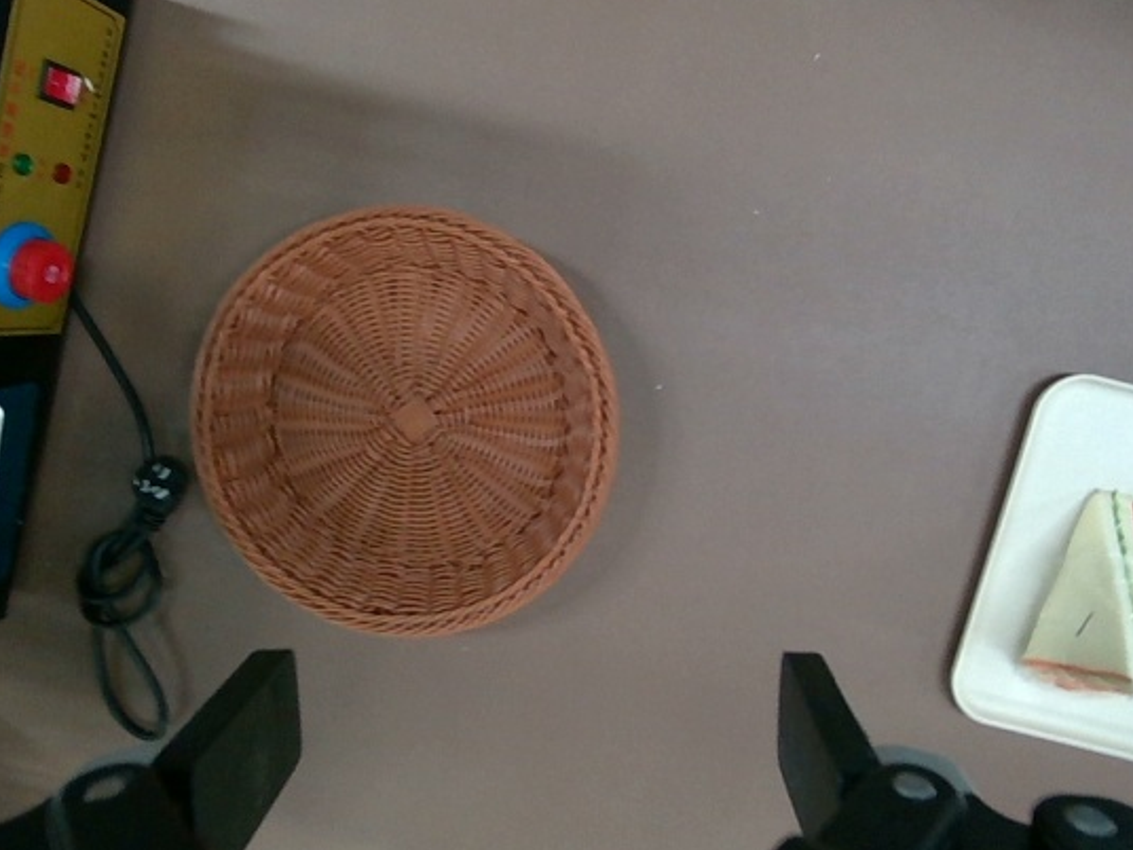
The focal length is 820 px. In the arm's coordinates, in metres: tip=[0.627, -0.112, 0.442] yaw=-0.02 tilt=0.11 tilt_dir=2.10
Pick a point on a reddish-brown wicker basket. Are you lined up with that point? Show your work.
Reddish-brown wicker basket: at (406, 419)
Going straight down, the gripper lands at: (616, 438)
Offset right in the image ≈ -0.152 m
Offset up in the image ≈ 0.008 m
Image right, in the arm's axes = (cos(yaw), sin(yaw)) = (cos(-0.02), sin(-0.02)) = (1.000, -0.020)
Image up, in the arm's axes = (-sin(yaw), cos(yaw)) = (0.020, 1.000)
Move = offset right × image right + offset up × image up = -0.152 × (1.000, -0.020) + 0.008 × (0.020, 1.000) = (-0.152, 0.011) m
Target = tip + move = (0.627, -0.112) + (-0.152, 0.011) = (0.475, -0.101) m
Distance to move = √((-0.152)² + 0.011²) = 0.152 m
Lined up (within 0.02 m)? 0.152 ≥ 0.02, so no
